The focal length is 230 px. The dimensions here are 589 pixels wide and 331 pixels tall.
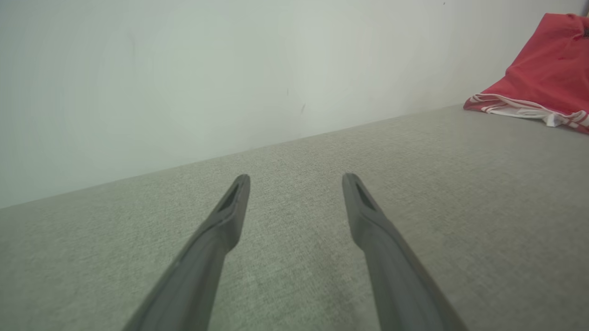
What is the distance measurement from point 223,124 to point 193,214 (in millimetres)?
276

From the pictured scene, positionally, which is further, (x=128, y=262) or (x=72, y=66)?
(x=72, y=66)

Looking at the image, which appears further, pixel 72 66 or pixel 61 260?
pixel 72 66

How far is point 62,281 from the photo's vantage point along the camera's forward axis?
11.6 centimetres

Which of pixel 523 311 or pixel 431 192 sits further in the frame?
pixel 431 192

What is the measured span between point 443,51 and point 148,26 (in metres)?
0.67

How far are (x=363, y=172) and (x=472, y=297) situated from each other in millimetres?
121

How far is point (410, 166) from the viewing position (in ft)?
0.68

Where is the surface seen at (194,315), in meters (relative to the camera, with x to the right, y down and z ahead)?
(-0.027, 0.040, 0.057)

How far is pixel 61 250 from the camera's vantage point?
0.14 meters

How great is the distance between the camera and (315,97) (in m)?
0.47

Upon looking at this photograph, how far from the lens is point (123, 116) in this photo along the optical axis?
0.34 m

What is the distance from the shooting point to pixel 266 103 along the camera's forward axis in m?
0.43

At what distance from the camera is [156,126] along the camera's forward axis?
36.3cm

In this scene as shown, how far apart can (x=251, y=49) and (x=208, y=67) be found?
0.257ft

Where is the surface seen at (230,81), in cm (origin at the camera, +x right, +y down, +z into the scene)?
(-10.9, -14.6, 38.9)

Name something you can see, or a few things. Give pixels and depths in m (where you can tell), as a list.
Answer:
- garment (549,67)
- pale wall (227,67): 0.379 m

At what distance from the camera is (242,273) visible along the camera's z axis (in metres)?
0.12
